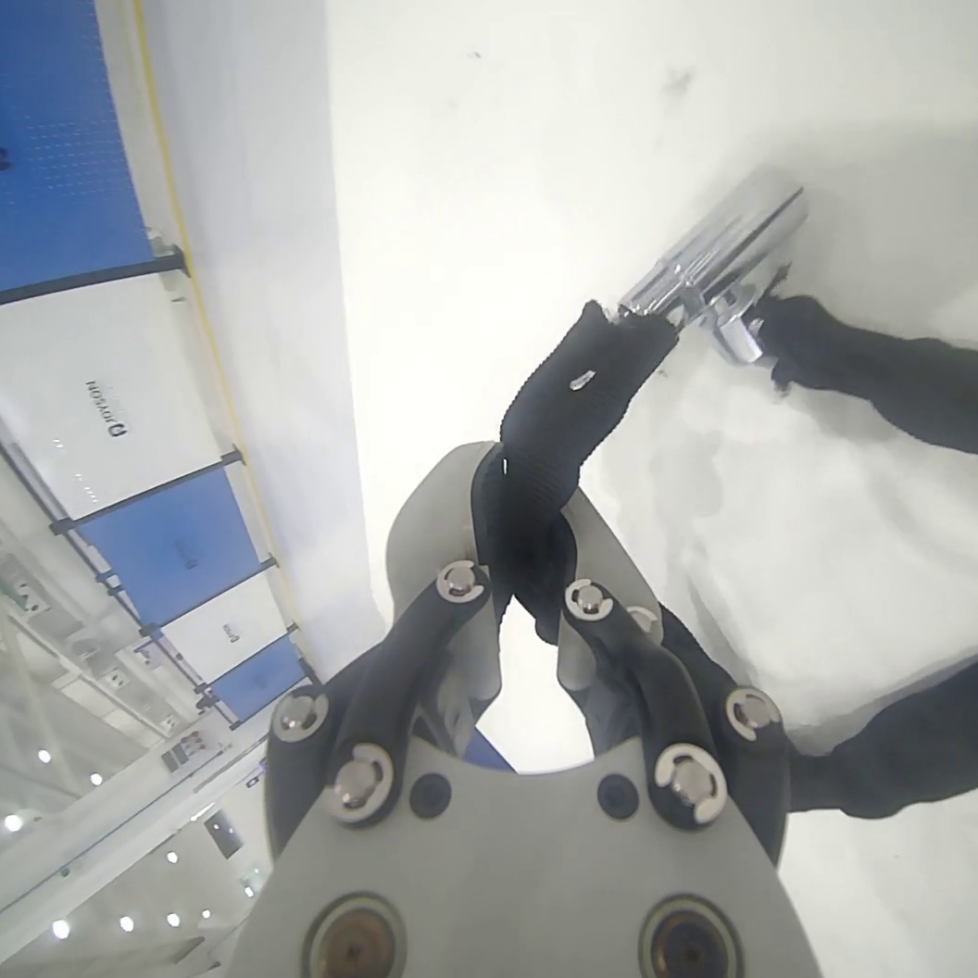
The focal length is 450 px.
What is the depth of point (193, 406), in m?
2.97
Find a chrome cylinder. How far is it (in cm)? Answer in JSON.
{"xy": [726, 263], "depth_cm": 11.1}
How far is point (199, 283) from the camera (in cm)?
239.2
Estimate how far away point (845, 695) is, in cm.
16.9
